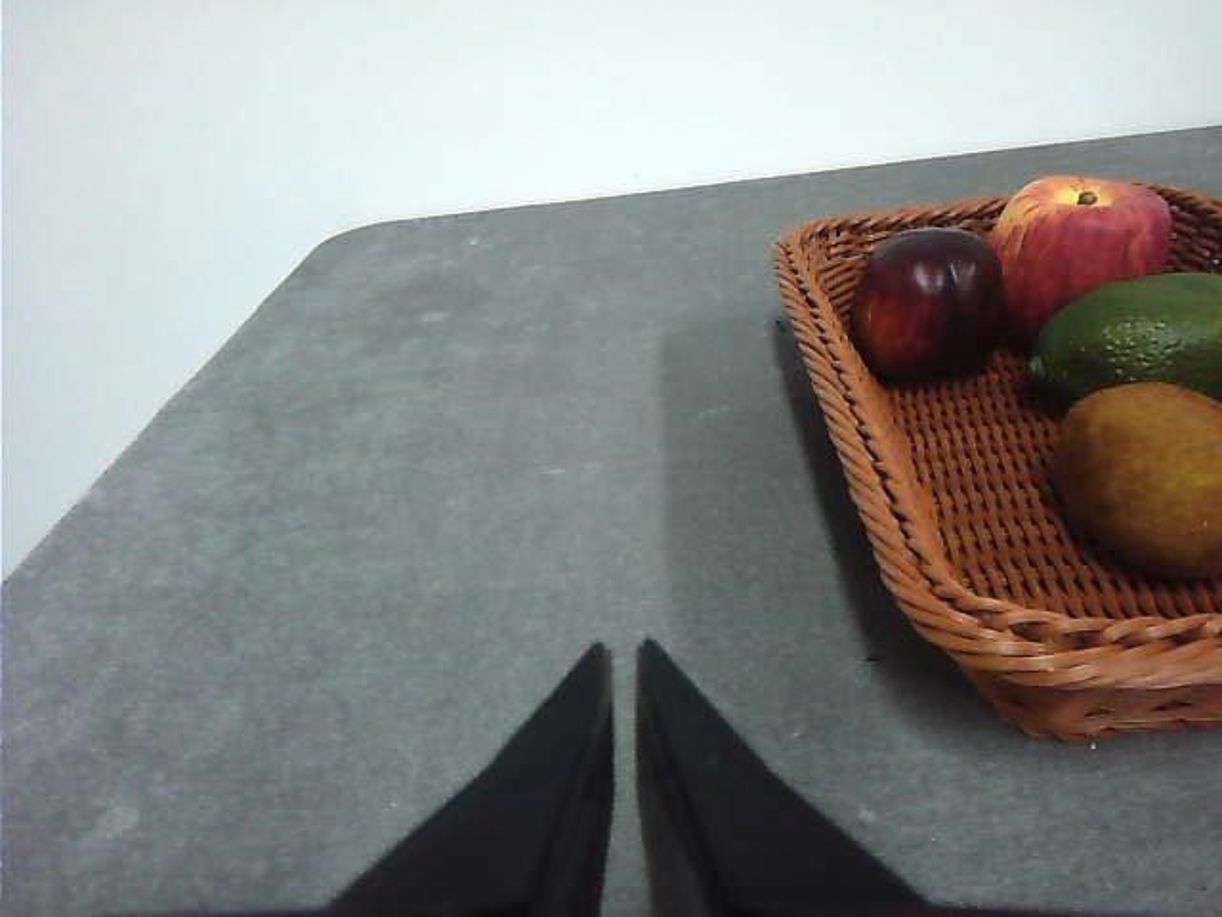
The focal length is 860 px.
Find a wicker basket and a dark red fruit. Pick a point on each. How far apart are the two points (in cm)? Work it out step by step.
Wicker basket: at (890, 467), depth ≈ 25.3 cm
Dark red fruit: at (927, 302), depth ≈ 34.8 cm
Gap across the image ≈ 7.8 cm
Depth gap = 34.8 - 25.3 = 9.5 cm
Distance = sqrt(gap across the image^2 + depth gap^2) = sqrt(7.8^2 + 9.5^2) = 12.3 cm
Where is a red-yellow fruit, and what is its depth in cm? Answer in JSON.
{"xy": [1079, 237], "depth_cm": 34.4}
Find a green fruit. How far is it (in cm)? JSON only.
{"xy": [1135, 329], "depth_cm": 31.1}
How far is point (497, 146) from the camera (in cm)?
69.1
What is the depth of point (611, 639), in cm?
29.0
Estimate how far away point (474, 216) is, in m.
0.734
